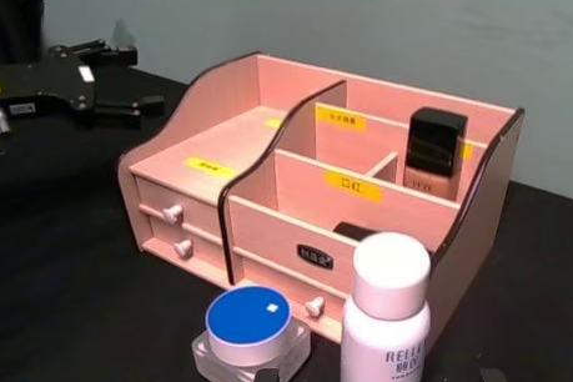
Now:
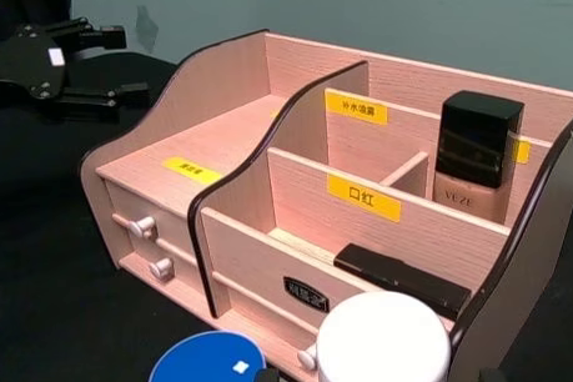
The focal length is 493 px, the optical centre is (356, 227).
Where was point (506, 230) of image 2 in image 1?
[457, 205]
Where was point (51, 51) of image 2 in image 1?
[81, 69]
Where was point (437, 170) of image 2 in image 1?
[407, 165]
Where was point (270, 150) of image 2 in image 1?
[276, 151]
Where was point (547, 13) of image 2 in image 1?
[484, 42]
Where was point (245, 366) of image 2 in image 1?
[275, 307]
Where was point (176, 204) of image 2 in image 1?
[205, 193]
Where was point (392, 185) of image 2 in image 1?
[374, 176]
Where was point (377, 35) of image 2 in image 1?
[345, 55]
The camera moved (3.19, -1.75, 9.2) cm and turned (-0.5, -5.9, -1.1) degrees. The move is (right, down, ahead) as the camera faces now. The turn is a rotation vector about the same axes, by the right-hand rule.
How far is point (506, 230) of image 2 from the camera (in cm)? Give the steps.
In image 1: (457, 205)
Lens distortion: small
Without the rotation = (457, 205) rotated by (0.5, 5.9, 1.1) degrees = (512, 203)
Shift in y = 203 - 230 = -27 px
Pixels from centre = 203 - 227 = -24 px
Depth = (focal length · move down - pixels from centre · move ahead) / shift = (493 · (-1.75) - (-24) · 9.2) / (-27) = (-862.75 - (-220.8)) / (-27) = -641.95 / (-27) = 23.8 cm
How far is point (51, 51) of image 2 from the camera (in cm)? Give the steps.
In image 1: (81, 69)
Lens distortion: small
Without the rotation = (81, 69) rotated by (0.5, 5.9, 1.1) degrees = (146, 68)
Shift in x = 146 - 51 = 95 px
Pixels from centre = 146 - 356 = -210 px
Depth = (focal length · move right - pixels from centre · move ahead) / shift = (493 · 3.19 - (-210) · 9.2) / 95 = (1572.67 - (-1932)) / 95 = 3504.67 / 95 = 36.9 cm
